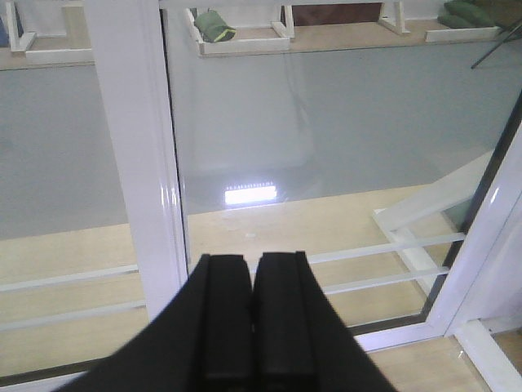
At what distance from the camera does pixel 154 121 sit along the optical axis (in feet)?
1.698

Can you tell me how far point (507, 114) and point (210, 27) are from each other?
0.527 m

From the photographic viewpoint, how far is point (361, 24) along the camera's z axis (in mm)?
524

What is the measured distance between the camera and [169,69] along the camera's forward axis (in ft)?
1.655

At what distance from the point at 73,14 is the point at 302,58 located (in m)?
0.280

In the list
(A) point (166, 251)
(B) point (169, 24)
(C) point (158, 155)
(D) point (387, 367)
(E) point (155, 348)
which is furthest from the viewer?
(D) point (387, 367)

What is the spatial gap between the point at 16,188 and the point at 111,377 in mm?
607

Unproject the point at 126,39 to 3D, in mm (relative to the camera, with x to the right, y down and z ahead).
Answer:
(-142, -156, 453)

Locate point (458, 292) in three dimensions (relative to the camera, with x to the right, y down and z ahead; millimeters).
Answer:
(481, 268, 951)

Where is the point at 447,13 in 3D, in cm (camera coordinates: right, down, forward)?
(26.0, -22.0, 54.3)

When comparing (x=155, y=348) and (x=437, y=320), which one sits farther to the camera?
(x=437, y=320)

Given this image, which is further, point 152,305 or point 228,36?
point 152,305

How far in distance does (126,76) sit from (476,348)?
1.014m

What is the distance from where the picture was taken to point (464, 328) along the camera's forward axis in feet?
3.379

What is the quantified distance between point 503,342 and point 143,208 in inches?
38.10

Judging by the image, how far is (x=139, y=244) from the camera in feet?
2.093

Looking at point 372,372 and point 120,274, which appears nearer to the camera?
point 372,372

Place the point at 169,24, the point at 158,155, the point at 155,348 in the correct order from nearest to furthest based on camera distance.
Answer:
1. the point at 155,348
2. the point at 169,24
3. the point at 158,155

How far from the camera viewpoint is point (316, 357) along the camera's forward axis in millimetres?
75

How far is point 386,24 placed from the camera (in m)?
0.531

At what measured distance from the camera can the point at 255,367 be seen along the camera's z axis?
0.246 ft

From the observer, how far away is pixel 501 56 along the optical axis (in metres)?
0.613

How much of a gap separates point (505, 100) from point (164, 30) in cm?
55.7
